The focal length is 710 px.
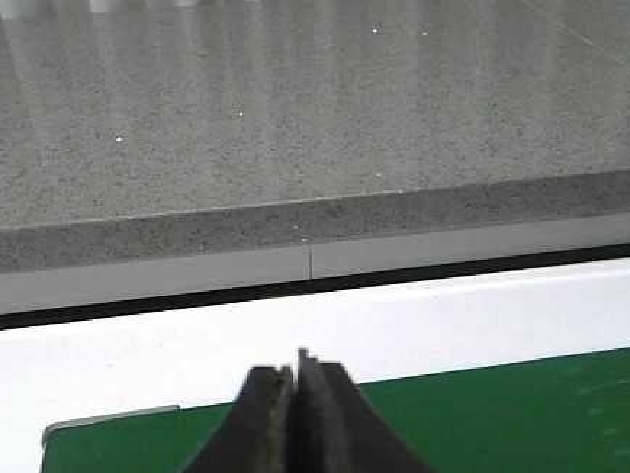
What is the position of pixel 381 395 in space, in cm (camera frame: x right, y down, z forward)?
(3.9, 9.5, 42.5)

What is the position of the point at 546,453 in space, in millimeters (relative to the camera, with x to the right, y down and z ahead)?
(123, 116, 385)

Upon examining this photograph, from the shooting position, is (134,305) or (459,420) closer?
(459,420)

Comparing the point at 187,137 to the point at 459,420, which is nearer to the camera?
the point at 459,420

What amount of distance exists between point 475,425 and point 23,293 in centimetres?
38.7

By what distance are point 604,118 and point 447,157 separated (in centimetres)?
17.3

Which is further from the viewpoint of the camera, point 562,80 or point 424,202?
point 562,80

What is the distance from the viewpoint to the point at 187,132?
2.260ft

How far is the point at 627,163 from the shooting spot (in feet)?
2.001

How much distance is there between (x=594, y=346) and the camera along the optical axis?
1.842 ft

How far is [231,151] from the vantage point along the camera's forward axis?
65.2cm

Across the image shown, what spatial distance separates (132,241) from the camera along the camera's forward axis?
1.872 feet

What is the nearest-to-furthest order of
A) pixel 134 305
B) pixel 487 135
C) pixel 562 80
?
pixel 134 305 → pixel 487 135 → pixel 562 80

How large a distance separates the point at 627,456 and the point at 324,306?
284 millimetres

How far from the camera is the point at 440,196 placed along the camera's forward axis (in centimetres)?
58.7

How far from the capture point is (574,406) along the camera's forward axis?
1.353 ft

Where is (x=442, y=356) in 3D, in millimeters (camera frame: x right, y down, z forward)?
(99, 93, 556)

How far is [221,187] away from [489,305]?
24.7 cm

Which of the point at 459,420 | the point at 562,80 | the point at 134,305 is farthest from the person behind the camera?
the point at 562,80

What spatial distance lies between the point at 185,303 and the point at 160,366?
7.9 cm

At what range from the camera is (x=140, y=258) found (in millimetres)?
581

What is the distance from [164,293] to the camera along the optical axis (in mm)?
613

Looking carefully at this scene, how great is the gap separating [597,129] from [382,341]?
0.289 m
